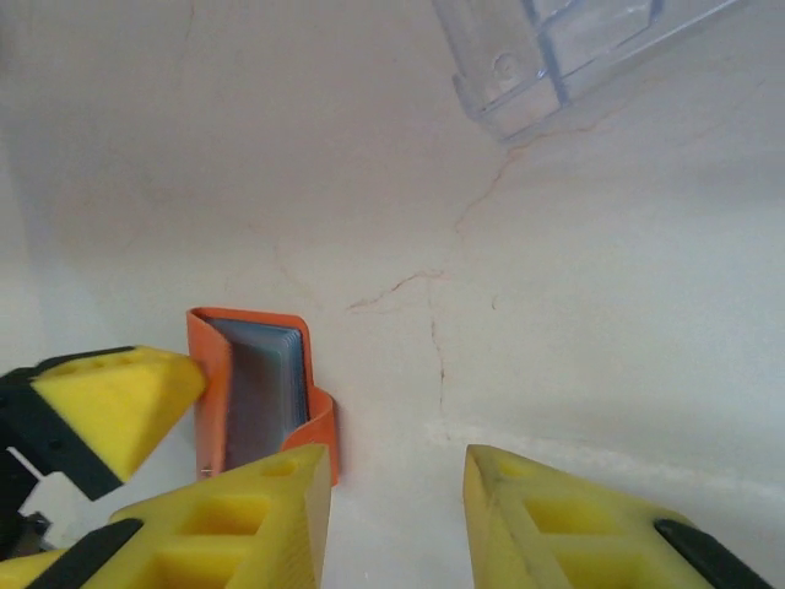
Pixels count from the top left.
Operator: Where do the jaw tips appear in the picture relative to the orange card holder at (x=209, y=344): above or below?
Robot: below
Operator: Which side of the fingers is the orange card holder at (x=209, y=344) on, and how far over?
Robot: left: 8.5 cm
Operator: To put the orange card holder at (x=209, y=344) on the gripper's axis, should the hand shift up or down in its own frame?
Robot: down
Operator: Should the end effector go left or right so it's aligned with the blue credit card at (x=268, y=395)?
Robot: left
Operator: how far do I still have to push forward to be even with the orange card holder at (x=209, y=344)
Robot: 11.7 cm
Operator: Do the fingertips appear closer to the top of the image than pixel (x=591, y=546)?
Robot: yes
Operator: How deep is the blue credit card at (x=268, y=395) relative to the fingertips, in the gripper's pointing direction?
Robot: 9.7 cm
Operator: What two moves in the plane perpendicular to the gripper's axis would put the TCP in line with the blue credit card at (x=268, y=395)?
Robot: left: 5.5 cm, down: 6.0 cm
